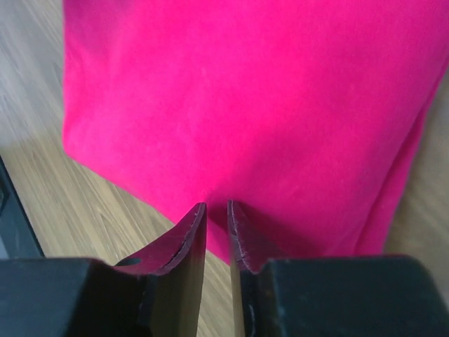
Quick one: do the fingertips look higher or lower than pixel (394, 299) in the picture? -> higher
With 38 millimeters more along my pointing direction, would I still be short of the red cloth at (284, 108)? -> no
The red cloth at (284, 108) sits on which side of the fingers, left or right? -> right
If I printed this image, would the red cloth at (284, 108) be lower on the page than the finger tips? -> no
